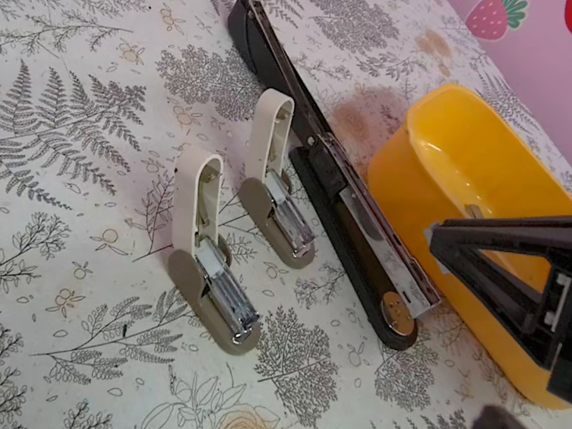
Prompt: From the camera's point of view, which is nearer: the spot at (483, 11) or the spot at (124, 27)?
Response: the spot at (124, 27)

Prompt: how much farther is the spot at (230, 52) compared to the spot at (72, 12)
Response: about 80 millimeters

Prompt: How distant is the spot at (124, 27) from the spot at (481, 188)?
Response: about 364 millimeters

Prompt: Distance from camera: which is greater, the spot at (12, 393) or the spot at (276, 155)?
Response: the spot at (276, 155)

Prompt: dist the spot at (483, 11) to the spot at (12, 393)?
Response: about 821 millimeters

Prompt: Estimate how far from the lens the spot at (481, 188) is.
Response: about 520 millimeters

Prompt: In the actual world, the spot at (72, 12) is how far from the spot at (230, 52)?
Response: about 134 millimeters

